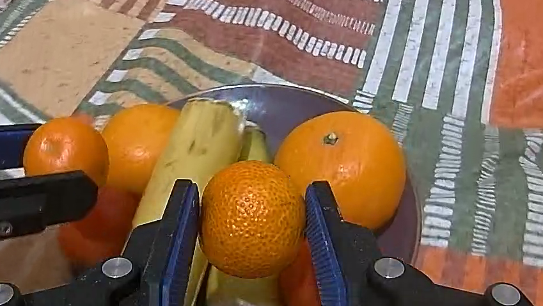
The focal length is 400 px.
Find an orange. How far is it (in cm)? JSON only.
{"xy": [254, 212], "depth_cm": 10.7}
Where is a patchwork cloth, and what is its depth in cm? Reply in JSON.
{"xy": [464, 13], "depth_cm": 29.2}
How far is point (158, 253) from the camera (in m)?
0.083
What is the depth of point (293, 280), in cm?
14.9
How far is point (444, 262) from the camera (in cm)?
17.3
